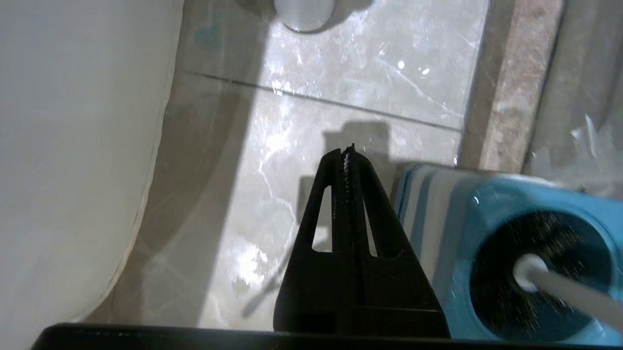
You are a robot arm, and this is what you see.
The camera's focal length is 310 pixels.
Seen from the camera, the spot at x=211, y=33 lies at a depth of 338 mm.
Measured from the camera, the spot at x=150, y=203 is 348 mm away.
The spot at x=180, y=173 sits 346 mm from the camera.
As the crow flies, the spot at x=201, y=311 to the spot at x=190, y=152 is 181 mm.
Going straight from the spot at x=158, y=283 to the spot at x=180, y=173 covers 128 mm.
